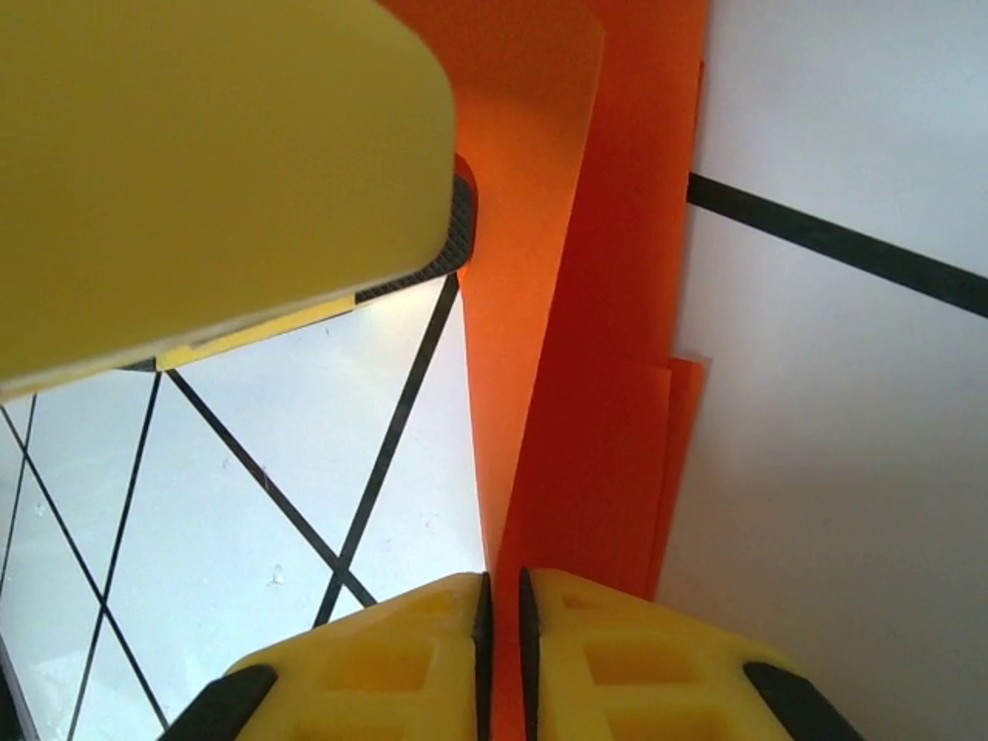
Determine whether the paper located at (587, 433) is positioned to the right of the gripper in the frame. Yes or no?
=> yes
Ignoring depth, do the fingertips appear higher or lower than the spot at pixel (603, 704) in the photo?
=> In the photo, the fingertips appear higher than the spot at pixel (603, 704).
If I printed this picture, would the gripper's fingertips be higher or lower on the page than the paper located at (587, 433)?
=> The gripper's fingertips are lower in the picture.
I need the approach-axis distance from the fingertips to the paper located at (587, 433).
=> Estimated 1.3 centimetres.
